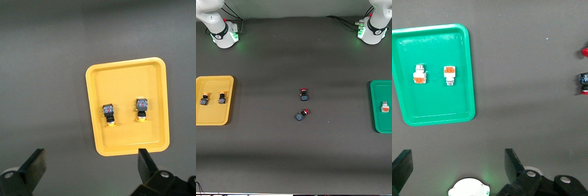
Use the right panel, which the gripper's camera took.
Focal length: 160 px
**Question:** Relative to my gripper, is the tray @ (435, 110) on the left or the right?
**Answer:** Should be left.

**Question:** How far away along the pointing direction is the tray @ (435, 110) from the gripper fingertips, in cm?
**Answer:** Close to 43.1 centimetres.

